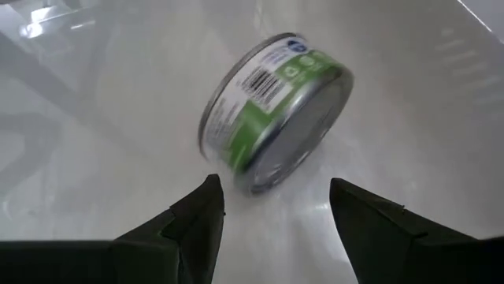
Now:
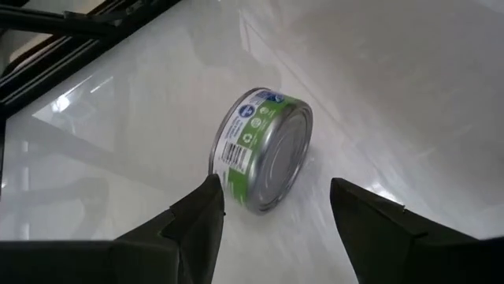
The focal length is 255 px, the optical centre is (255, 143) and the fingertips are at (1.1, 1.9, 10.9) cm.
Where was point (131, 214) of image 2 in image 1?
[75, 167]
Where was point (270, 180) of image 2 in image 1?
[273, 159]
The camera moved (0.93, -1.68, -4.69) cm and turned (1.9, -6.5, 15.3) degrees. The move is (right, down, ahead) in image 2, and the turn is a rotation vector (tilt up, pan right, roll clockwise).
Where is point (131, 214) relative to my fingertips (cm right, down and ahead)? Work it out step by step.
Same point in image 1: (75, 167)
Lens distortion: small
Without the rotation = (75, 167) rotated by (-1.9, 6.5, -15.3) degrees = (127, 214)
Parallax in x = 127 - 131 = -4 px, too small to triangulate
Depth: about 24.8 cm
Right of the camera: about -12.2 cm
Down from the camera: about 7.0 cm
Offset = (right, down, depth) - fingertips = (-12.2, 7.0, 24.8) - (1.1, 1.9, 10.9) = (-13.3, 5.1, 13.9) cm
Between the fingers? no
